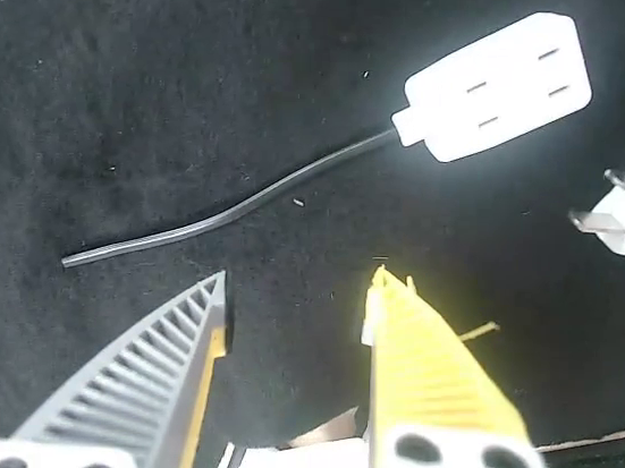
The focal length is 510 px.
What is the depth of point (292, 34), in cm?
16.4
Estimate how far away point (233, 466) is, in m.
0.233
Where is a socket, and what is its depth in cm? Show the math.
Location: (497, 85)
Edge pixels: (470, 44), (513, 139)
Apparent size = √((513 − 470)² + (139 − 44)²) = 104 px
Physical size ≈ 3.2 cm
Depth = focal length × physical size ÷ apparent size = 510 × 3.2 ÷ 104 = 15.7 cm
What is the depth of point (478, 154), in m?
0.180
